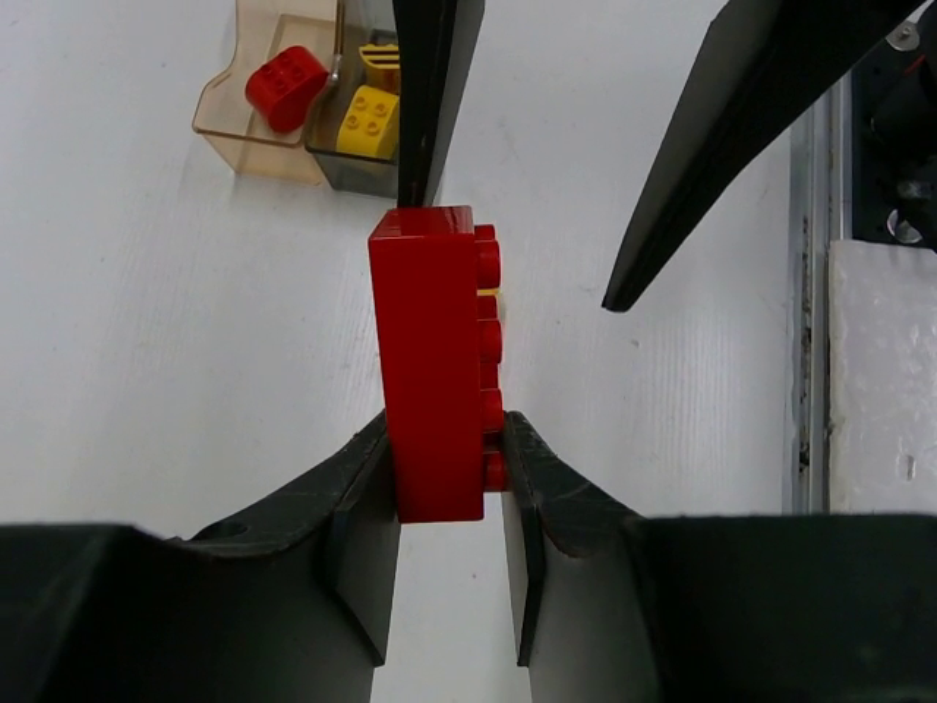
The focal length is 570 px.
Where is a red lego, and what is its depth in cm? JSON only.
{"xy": [434, 259], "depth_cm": 10.4}
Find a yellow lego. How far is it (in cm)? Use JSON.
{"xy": [369, 132], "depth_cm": 41.6}
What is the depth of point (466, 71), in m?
0.133
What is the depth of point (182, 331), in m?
0.432
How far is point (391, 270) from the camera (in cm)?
10.5
